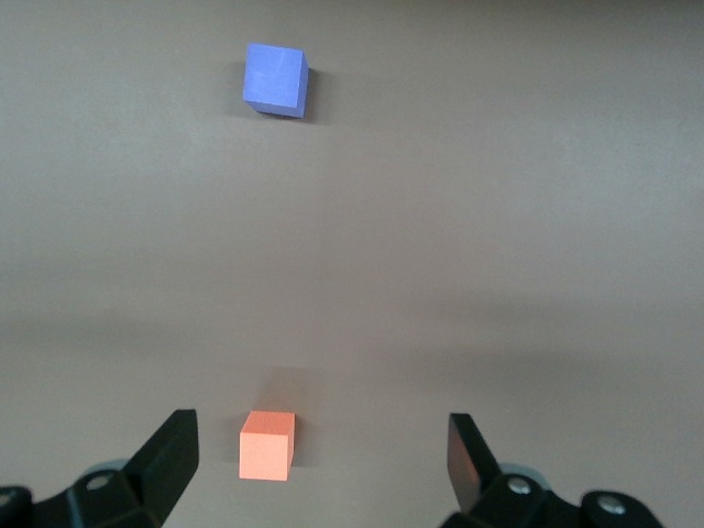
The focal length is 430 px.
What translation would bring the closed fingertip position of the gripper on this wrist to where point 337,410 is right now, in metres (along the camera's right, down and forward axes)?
(-0.013, 0.138, 0.414)

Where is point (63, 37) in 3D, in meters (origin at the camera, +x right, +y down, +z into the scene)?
(-0.344, -0.269, 0.498)

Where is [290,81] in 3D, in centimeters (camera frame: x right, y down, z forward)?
(-6.8, -19.7, 45.4)

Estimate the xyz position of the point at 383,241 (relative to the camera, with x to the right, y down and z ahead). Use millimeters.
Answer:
(36, -31, 540)

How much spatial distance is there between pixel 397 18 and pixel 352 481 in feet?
1.99

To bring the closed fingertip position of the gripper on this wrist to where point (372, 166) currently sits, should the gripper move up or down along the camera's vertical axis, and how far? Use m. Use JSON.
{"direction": "up", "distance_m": 0.182}

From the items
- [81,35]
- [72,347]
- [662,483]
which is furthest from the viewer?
[662,483]

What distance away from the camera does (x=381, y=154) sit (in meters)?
0.52

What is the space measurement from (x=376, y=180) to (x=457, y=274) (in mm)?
157

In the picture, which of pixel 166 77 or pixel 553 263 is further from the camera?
pixel 553 263

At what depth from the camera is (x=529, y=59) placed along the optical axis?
506 millimetres

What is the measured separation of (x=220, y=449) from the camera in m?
0.59

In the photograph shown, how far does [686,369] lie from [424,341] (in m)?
0.36

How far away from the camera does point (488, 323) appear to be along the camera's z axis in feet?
1.83

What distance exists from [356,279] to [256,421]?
22.8 cm

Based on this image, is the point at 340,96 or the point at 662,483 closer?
the point at 340,96

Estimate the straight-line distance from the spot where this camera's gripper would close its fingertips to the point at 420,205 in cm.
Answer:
40.4

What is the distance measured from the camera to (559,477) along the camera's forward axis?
59.6cm

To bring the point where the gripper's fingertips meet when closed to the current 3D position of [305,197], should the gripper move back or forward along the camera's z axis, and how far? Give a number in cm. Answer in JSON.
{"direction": "forward", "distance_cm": 36.6}

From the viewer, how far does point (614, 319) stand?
1.833 ft

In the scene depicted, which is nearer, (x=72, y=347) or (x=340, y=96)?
(x=340, y=96)

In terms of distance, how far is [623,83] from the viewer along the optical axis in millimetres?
512

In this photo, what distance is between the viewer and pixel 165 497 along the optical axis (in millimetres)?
125

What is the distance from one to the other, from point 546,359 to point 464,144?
303 mm

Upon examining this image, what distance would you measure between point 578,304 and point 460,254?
0.562 ft

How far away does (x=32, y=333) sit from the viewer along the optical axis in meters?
0.56

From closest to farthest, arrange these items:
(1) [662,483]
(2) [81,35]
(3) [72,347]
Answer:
(2) [81,35] → (3) [72,347] → (1) [662,483]
